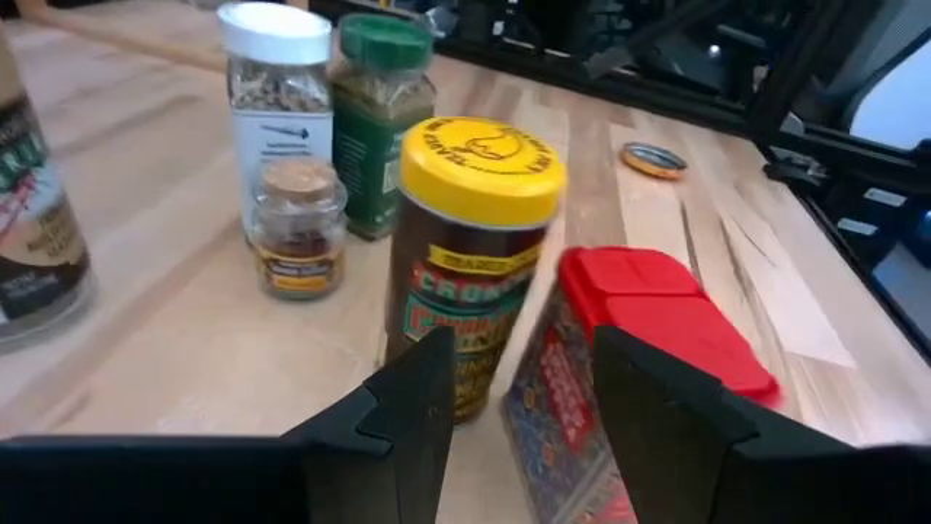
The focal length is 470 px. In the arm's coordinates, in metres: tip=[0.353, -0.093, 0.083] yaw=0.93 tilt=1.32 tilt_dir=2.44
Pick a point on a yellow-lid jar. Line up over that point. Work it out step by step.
Yellow-lid jar: pixel (477, 262)
Going straight down, the gripper lands: below the picture
Error right in the picture ~ -0.007 m
Error up in the picture ~ 0.036 m
Picture right, in the arm's axes = (cos(yaw), sin(yaw)) = (cos(0.93), sin(0.93)) = (0.598, 0.802)
Picture up, in the arm's axes = (-sin(yaw), cos(yaw)) = (-0.802, 0.598)
Move = error right * picture right + error up * picture up = -0.007 * (0.598, 0.802) + 0.036 * (-0.802, 0.598) = (-0.033, 0.016) m
Goal = tip + move = (0.353, -0.093) + (-0.033, 0.016) = (0.320, -0.077) m
Distance to move = sqrt((-0.033)**2 + 0.016**2) = 0.037 m
Lined up before the move (within 0.02 m)? 0.037 >= 0.02, so no
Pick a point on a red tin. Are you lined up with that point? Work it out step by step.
Red tin: pixel (662, 309)
Going straight down, the gripper lands: below the picture
Error right in the picture ~ 0.048 m
Error up in the picture ~ 0.027 m
Picture right, in the arm's axes = (cos(yaw), sin(yaw)) = (cos(0.93), sin(0.93)) = (0.598, 0.802)
Picture up, in the arm's axes = (-sin(yaw), cos(yaw)) = (-0.802, 0.598)
Move = error right * picture right + error up * picture up = 0.048 * (0.598, 0.802) + 0.027 * (-0.802, 0.598) = (0.007, 0.055) m
Goal = tip + move = (0.353, -0.093) + (0.007, 0.055) = (0.360, -0.038) m
Distance to move = sqrt(0.007**2 + 0.055**2) = 0.055 m
Lined up (within 0.02 m)? 0.055 >= 0.02, so no
